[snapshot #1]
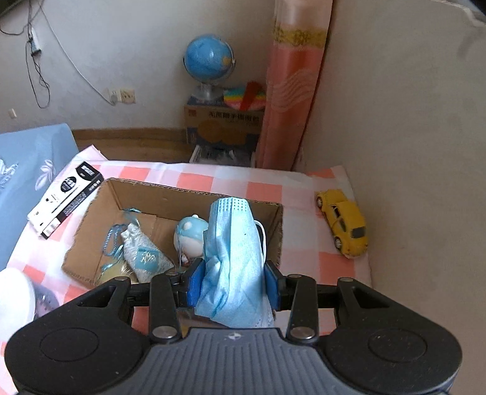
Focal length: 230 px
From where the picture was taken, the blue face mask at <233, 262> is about 0.122 m away.
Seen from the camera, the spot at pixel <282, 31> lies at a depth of 0.507 m.
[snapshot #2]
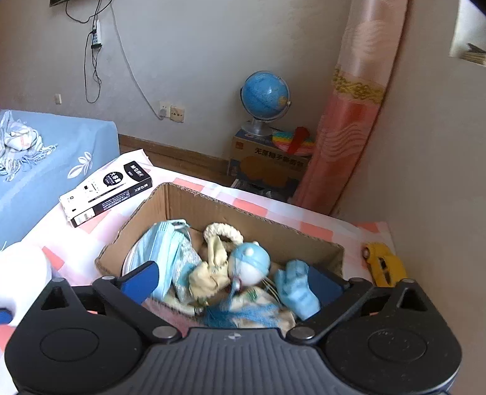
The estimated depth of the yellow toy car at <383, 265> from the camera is 0.283 m.
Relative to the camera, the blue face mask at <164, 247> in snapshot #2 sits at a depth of 0.219 m.
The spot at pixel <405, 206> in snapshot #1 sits 0.239 m from the camera.
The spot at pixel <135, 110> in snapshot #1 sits 1.158 m from the camera.
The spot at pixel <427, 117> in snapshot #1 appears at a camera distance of 0.198 m.
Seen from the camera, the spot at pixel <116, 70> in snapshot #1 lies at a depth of 0.959 m.
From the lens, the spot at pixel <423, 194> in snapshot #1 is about 0.207 m away.
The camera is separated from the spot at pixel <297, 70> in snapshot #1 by 0.597 m.
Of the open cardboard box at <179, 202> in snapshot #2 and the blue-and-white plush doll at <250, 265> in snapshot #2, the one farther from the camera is the open cardboard box.
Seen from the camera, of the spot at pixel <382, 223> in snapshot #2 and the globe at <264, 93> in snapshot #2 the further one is the globe at <264, 93> in snapshot #2.
